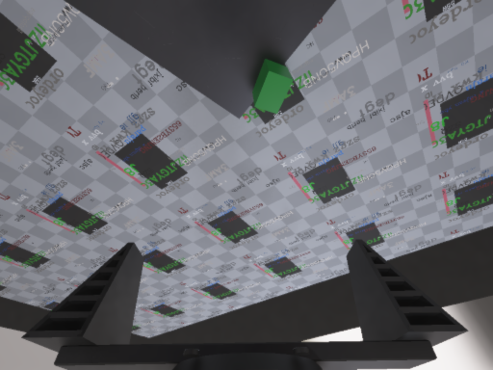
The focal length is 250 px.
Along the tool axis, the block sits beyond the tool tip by 0.220 m.
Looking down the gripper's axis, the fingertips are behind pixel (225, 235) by 0.246 m.
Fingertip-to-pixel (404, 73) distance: 0.346 m.
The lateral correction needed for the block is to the right.
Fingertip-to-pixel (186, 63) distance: 0.270 m.
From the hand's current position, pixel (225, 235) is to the left.
